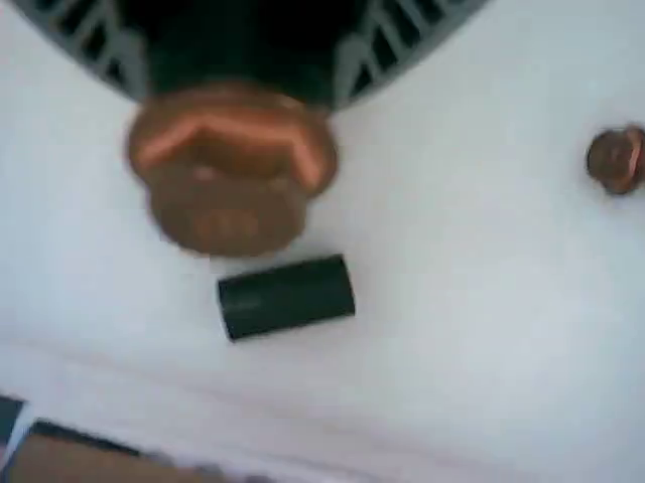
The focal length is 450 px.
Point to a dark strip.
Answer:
[8,414]

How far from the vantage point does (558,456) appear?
0.223m

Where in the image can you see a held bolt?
(230,181)
